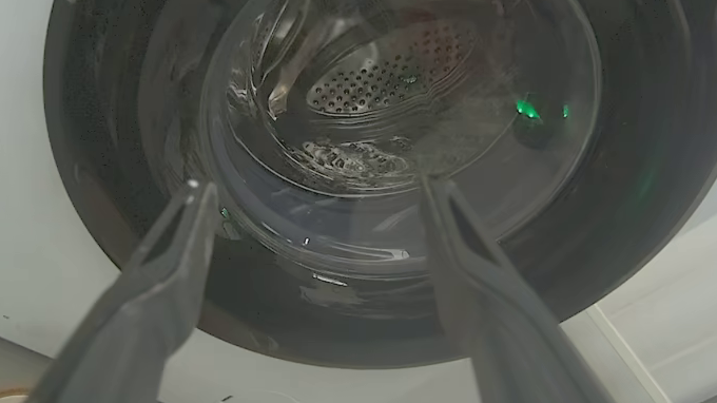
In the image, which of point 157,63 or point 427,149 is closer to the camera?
point 157,63

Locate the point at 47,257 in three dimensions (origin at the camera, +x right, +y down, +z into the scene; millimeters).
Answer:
(-288, 53, 470)

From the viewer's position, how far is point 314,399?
0.671 m

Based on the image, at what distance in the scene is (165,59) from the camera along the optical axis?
13.28 inches

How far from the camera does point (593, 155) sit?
425 mm

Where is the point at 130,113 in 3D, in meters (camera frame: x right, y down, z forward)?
(-0.160, -0.062, 0.353)

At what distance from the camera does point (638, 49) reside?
363mm

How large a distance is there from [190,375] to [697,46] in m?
0.589

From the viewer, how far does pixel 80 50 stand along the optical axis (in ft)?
1.023

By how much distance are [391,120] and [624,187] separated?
200mm

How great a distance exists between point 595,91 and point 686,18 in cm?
7.5

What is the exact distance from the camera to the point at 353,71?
1.404ft

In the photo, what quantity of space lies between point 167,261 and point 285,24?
336 mm

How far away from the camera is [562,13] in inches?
14.20

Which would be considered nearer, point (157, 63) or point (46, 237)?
point (157, 63)

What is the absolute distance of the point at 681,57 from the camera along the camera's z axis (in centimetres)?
36.1

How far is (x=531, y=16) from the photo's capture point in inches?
14.71

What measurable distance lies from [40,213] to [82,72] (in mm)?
175

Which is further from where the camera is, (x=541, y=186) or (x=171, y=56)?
(x=541, y=186)

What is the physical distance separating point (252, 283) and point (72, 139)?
195 mm

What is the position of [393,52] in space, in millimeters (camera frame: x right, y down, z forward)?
(29, -122, 420)
